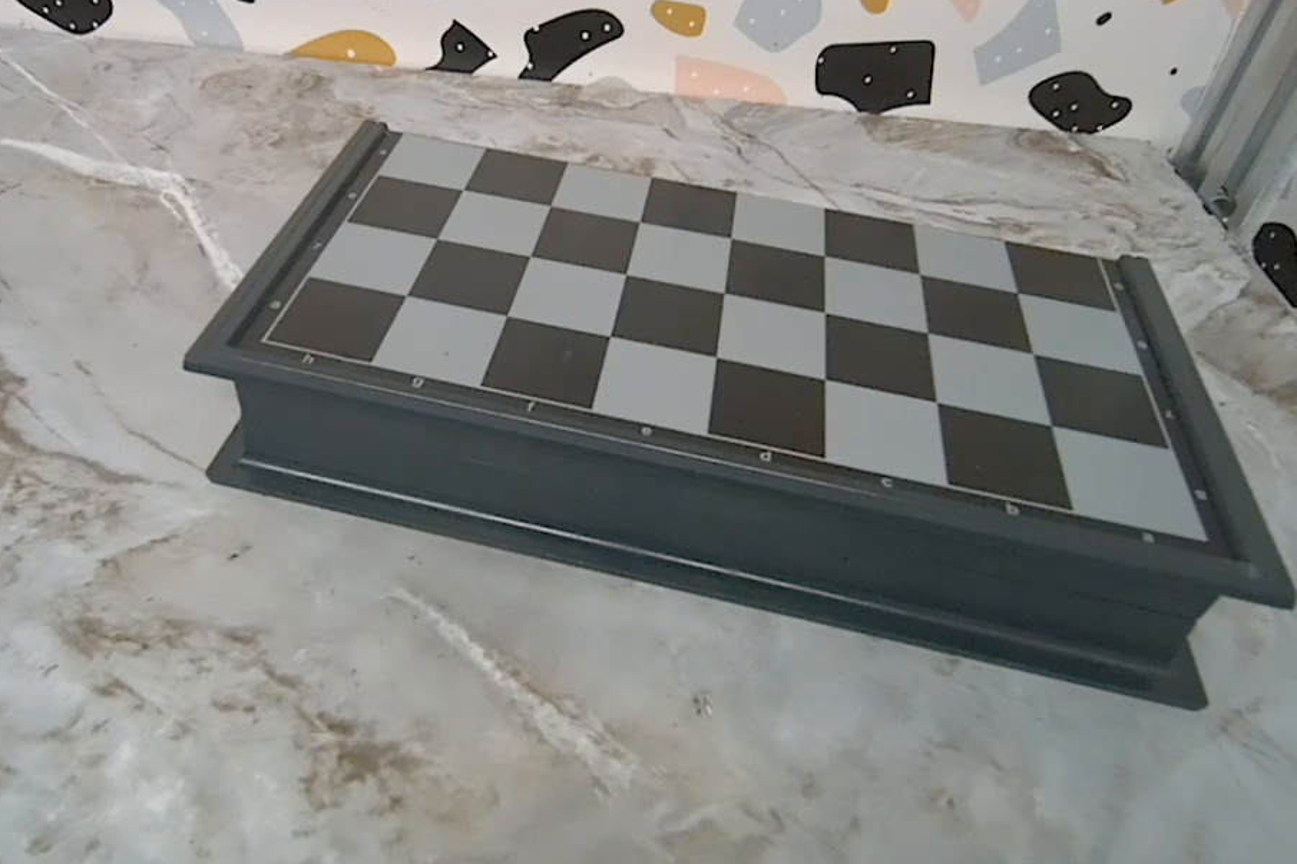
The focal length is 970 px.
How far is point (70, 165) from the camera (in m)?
0.360
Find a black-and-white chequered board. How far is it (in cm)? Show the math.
Location: (873, 346)
Endpoints: (321, 246), (1159, 401)
Span in pixels = sqrt((1159 - 321)**2 + (401 - 246)**2) = 852 px
True span ~ 22.3 cm
Depth = focal length * true span / span in pixels = 970 * 22.3 / 852 = 25.4 cm
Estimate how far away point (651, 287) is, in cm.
26.5
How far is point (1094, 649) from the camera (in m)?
0.227
